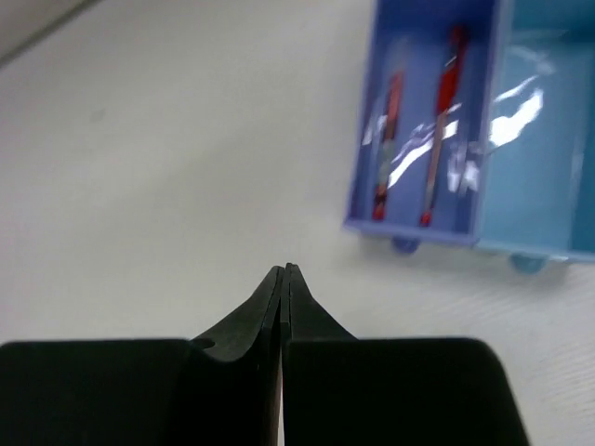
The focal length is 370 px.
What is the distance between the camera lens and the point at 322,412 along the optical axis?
0.03 meters

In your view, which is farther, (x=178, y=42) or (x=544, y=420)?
(x=178, y=42)

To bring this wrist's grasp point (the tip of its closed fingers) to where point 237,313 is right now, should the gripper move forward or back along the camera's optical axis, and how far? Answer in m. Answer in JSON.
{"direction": "back", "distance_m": 0.055}

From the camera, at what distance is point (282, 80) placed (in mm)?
314

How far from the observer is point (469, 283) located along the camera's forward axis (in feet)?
0.86

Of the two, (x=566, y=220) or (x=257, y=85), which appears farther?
(x=257, y=85)

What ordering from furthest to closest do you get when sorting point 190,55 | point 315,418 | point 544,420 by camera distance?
point 190,55 > point 544,420 > point 315,418

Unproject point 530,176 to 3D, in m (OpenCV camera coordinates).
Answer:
(0.162, -0.035, 0.255)

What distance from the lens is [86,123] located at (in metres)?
0.37

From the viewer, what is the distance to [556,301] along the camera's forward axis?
0.812 feet

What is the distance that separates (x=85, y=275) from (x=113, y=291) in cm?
3.8

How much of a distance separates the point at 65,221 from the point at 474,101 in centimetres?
38.9

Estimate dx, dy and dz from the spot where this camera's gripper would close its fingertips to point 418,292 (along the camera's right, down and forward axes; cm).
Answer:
(9.4, 3.0, 12.3)

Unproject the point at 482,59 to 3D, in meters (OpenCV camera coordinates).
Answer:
(0.135, -0.122, 0.268)

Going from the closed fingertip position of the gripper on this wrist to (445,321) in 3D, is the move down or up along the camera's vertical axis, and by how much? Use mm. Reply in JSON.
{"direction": "down", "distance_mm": 51}

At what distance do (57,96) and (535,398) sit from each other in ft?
1.67

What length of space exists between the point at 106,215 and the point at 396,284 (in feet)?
0.91

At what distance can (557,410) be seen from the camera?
243mm

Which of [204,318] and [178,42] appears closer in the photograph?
[204,318]

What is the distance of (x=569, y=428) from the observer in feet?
0.79

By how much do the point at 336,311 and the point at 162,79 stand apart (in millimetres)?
269

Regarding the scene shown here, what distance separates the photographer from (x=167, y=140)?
1.121ft

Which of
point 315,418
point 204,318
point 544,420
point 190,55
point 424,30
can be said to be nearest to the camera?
point 315,418

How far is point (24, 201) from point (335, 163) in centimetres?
33.4

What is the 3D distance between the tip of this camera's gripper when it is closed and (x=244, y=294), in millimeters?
170

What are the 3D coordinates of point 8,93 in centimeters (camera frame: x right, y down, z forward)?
(-32.4, -14.8, 40.6)

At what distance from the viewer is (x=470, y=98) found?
26.9 centimetres
